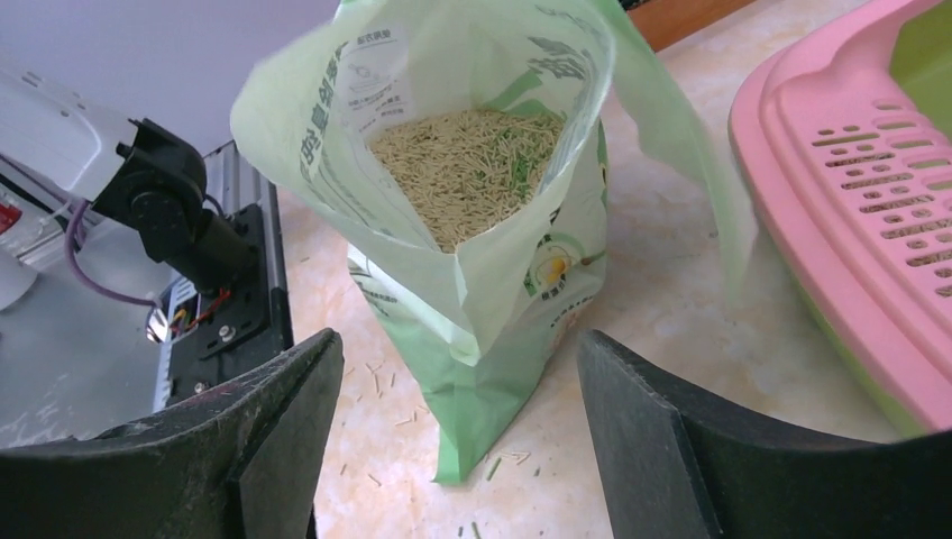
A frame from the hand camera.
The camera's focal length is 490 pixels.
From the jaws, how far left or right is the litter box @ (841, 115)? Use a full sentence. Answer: The side offset from the fingertips to the litter box works out to 16 centimetres right.
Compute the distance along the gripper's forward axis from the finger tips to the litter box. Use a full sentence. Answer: To be level with the litter box, the gripper must still advance 11 centimetres.
